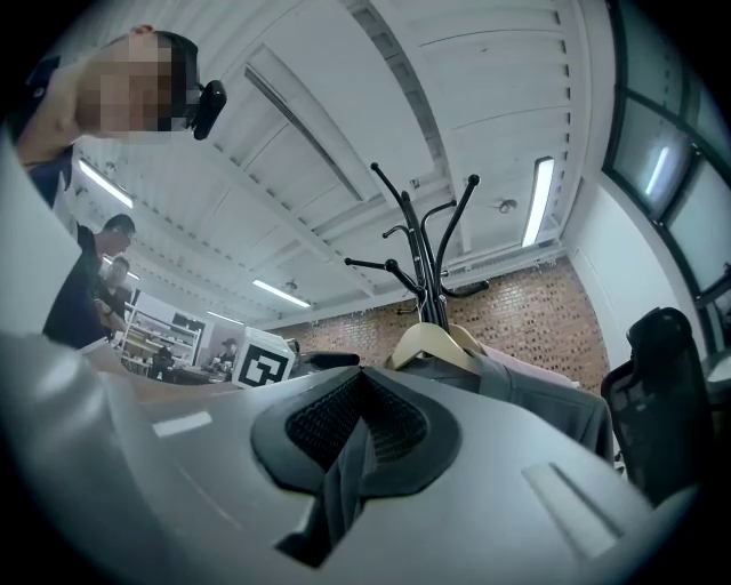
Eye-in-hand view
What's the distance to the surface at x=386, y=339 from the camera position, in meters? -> 2.843 m
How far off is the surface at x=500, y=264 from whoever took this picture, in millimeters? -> 2264 mm
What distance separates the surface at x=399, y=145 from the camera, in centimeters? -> 102.3 cm
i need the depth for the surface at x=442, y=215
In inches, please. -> 73.7 in
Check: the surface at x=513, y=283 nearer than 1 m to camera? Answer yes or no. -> No
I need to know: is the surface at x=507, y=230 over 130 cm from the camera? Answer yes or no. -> Yes
